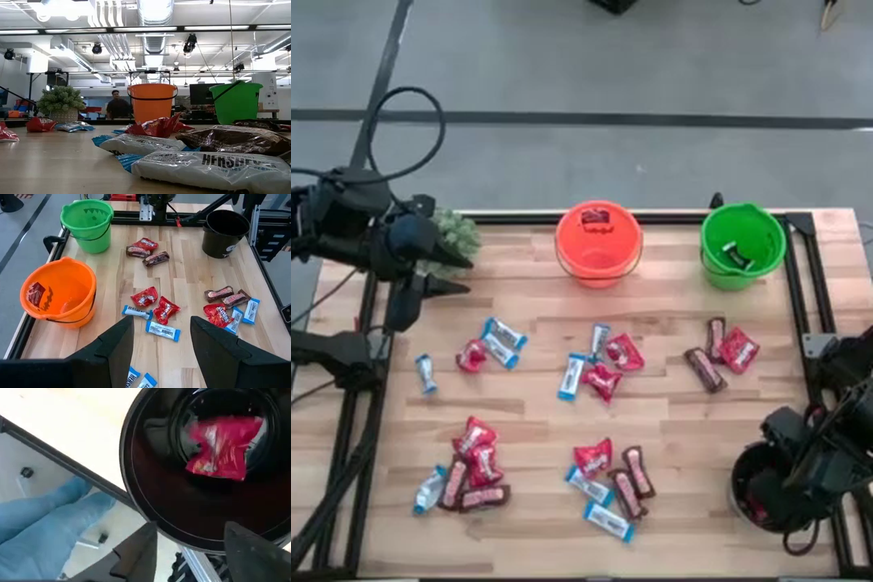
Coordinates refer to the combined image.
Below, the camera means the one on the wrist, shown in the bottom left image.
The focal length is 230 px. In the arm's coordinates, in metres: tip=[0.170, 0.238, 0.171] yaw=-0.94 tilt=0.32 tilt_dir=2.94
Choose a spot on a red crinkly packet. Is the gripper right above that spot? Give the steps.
Red crinkly packet: at (222, 447)
Where the gripper would land: (221, 434)
Offset right in the image ≈ 0.002 m
Offset up in the image ≈ -0.014 m
Image right, in the arm's axes = (cos(yaw), sin(yaw)) = (cos(-0.94), sin(-0.94)) = (0.590, -0.808)
Image up, in the arm's axes = (-sin(yaw), cos(yaw)) = (0.808, 0.590)
Move = offset right × image right + offset up × image up = 0.002 × (0.590, -0.808) + (-0.014) × (0.808, 0.590) = (-0.010, -0.010) m
New position = tip + move = (0.170, 0.238) + (-0.010, -0.010) = (0.160, 0.228) m
Length of the move = √((-0.010)² + (-0.010)²) = 0.014 m
Lined up (within 0.02 m)? 0.014 < 0.02, so yes
